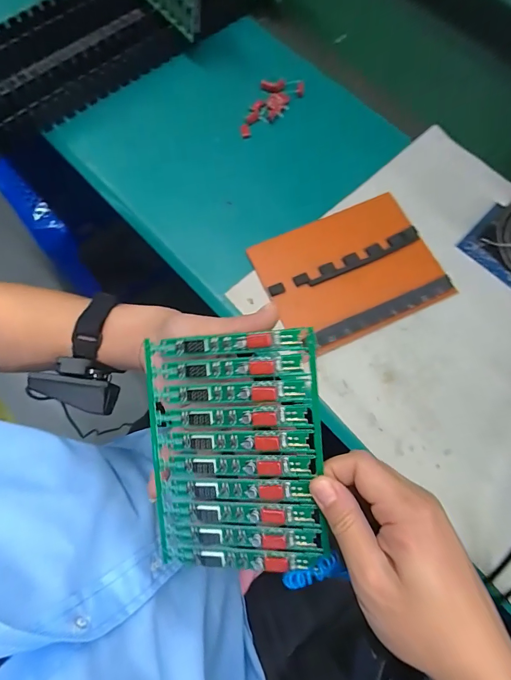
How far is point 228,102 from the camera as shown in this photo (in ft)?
1.44

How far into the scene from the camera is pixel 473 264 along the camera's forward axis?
1.257ft

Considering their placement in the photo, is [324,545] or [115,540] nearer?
[324,545]

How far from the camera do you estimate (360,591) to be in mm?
208

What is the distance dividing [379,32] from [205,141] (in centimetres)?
29.0

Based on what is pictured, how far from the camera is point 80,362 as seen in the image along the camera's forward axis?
31.9 centimetres

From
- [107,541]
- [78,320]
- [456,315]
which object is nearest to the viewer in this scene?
[107,541]

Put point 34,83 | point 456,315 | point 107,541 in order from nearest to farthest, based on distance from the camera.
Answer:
point 107,541, point 456,315, point 34,83

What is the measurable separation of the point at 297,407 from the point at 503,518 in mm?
212

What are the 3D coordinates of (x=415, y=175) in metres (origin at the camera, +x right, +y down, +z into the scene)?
(0.173, -0.178, 0.406)

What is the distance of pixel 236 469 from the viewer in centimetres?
25.8

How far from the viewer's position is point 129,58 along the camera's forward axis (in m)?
0.43

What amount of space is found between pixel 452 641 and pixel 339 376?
201 millimetres

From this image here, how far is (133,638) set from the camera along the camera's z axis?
0.841ft

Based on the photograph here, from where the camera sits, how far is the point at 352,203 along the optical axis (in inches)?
15.92

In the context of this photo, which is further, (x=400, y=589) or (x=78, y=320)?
(x=78, y=320)

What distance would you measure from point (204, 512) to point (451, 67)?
2.004 ft

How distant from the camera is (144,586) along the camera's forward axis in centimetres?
28.9

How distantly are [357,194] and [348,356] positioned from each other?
0.599ft

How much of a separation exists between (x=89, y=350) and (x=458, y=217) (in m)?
0.39

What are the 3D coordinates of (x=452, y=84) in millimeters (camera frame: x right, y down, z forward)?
(270, -350, 514)

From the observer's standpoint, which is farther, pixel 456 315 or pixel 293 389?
pixel 456 315

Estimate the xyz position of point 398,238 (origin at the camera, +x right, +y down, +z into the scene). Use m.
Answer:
(0.147, -0.105, 0.389)
